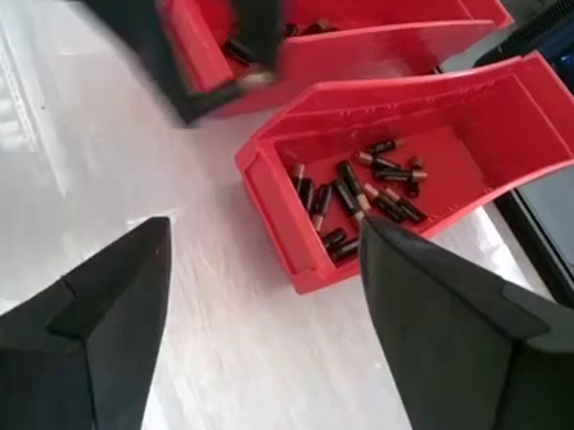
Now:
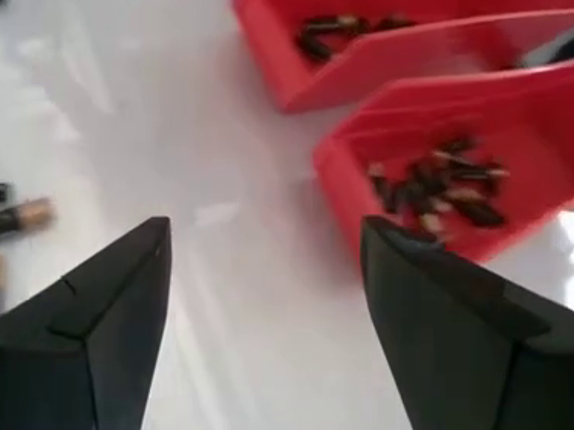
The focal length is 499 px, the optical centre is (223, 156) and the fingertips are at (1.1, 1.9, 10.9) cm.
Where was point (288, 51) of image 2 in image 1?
[214, 54]
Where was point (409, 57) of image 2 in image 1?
[333, 62]
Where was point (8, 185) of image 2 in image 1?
out of view
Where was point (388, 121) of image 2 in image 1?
[313, 123]
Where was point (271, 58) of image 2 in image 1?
[197, 61]
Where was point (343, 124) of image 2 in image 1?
[269, 126]
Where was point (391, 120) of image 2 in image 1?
[316, 122]
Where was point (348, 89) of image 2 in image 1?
[274, 92]
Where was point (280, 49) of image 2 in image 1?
[206, 52]
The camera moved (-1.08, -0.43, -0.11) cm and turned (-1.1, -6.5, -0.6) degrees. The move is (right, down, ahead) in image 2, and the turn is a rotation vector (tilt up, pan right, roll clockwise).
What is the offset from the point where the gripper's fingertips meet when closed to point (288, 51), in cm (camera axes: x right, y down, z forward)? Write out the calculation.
Match in image 1: (214, 54)
Lens distortion: small
Corrected for the turn = (214, 54) rotated by (1.1, 6.5, 0.6) degrees = (272, 44)
Shift in x = 272 - 288 = -16 px
Pixels from centre = 272 - 223 = 49 px
Depth = (focal length · move right - pixels from centre · move ahead) / shift = (499 · (-1.08) - 49 · (-0.11)) / (-16) = (-538.92 - (-5.39)) / (-16) = -533.53 / (-16) = 33.3 cm
Right of the camera = (x - centre x) · depth / focal length = (288 - 223) · 33.3 / 499 = 4.3 cm
Down from the camera = (y - centre y) · depth / focal length = (51 - 156) · 33.3 / 499 = -7.0 cm
Offset = (right, down, depth) - fingertips = (4.3, -7.0, 33.3) - (1.1, 1.9, 10.9) = (3.2, -8.9, 22.4) cm
If I closed now, would that point be between the fingertips? no
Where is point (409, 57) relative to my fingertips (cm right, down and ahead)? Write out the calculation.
Match in image 1: (333, 62)
Lens distortion: small, but the parallax is too slight for a reliable depth
Estimated depth ≈ 33.4 cm
Right of the camera = (x - centre x) · depth / focal length = (409 - 223) · 33.4 / 499 = 12.4 cm
Down from the camera = (y - centre y) · depth / focal length = (57 - 156) · 33.4 / 499 = -6.6 cm
Offset = (right, down, depth) - fingertips = (12.4, -6.6, 33.4) - (1.1, 1.9, 10.9) = (11.3, -8.5, 22.5) cm
If I closed now, would that point be between the fingertips? no
